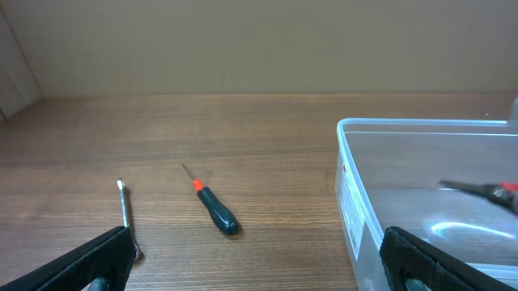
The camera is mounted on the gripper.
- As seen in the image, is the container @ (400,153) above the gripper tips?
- yep
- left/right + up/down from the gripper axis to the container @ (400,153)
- 0.170 meters right; 0.075 meters down
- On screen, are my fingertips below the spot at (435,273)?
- nope
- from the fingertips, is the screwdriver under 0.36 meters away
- yep
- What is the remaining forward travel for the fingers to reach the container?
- roughly 0.209 meters
